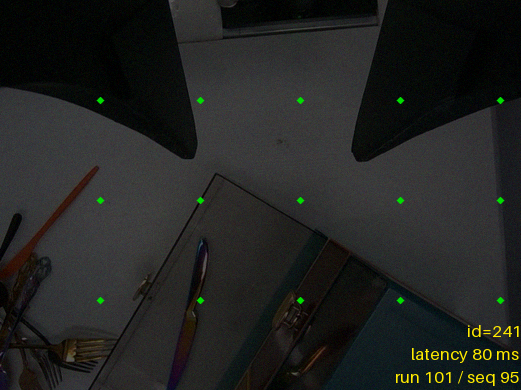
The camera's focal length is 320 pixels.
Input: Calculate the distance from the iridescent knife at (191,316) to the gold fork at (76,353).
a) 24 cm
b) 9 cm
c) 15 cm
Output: c
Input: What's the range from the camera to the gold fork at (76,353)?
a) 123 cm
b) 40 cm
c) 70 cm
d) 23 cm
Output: b
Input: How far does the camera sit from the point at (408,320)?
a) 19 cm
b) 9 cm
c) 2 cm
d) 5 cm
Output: a
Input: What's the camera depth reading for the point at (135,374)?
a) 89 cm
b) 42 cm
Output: b
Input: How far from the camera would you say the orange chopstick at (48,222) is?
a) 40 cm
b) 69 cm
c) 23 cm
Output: a
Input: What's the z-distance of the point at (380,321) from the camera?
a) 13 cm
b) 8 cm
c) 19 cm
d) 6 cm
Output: c
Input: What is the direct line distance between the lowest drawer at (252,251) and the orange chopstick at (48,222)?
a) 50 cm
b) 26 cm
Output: b
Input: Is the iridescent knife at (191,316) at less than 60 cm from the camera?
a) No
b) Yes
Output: b
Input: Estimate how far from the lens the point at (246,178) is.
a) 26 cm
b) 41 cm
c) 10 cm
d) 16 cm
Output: b
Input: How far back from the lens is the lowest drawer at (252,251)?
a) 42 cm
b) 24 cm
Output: a
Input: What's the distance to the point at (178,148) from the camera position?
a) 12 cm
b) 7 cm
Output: a
